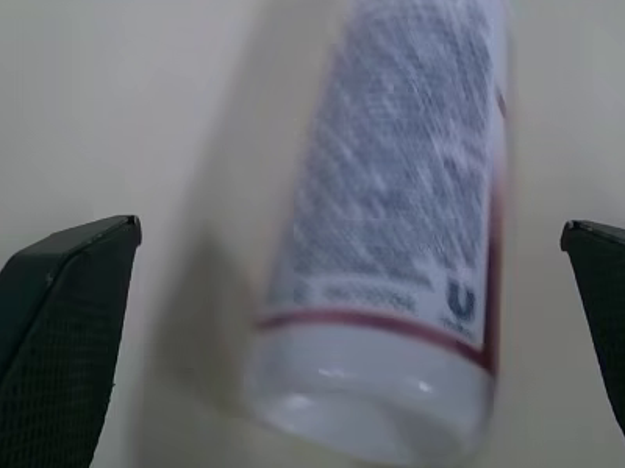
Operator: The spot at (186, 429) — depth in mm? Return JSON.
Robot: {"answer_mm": 111}
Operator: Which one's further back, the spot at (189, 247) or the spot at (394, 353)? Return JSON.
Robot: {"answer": "spot at (189, 247)"}
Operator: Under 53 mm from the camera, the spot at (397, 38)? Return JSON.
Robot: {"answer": false}
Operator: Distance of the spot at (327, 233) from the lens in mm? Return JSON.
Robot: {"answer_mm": 105}
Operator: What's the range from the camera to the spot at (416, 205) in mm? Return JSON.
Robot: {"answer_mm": 104}
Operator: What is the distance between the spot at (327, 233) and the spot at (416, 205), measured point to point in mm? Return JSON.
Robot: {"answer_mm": 16}
